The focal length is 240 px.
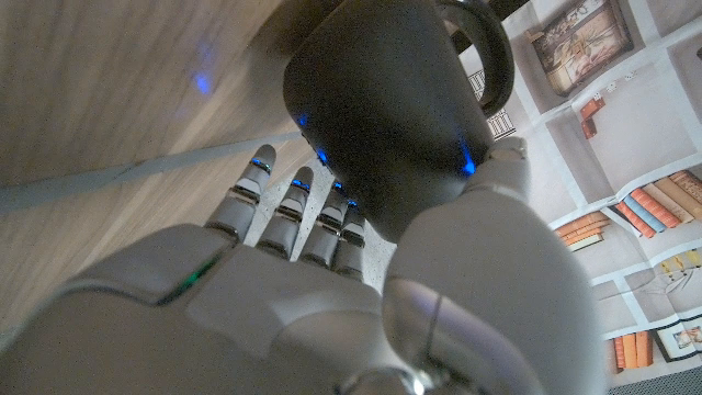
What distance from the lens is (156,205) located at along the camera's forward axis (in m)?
0.185

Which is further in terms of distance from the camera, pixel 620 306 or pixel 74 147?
pixel 620 306

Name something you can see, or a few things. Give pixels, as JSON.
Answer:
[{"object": "cup", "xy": [383, 110]}]

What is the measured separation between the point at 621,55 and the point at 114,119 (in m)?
0.687

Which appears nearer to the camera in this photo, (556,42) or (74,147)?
(74,147)

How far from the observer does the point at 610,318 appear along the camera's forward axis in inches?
21.23

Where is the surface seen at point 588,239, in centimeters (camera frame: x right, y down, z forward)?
(50.5, 7.0, 50.7)

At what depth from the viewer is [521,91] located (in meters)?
0.465

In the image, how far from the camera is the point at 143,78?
7.9 cm

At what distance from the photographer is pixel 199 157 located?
0.521 feet

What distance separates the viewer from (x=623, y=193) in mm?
472

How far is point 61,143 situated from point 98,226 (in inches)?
3.81

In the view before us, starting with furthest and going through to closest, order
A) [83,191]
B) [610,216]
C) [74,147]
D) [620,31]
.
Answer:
[610,216], [620,31], [83,191], [74,147]

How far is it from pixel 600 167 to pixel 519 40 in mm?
275

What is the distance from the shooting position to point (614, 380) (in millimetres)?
575

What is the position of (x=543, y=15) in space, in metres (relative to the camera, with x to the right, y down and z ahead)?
(0.342, -0.301, 0.422)

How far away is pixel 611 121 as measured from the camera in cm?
44.9

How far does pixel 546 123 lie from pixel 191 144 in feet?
1.935
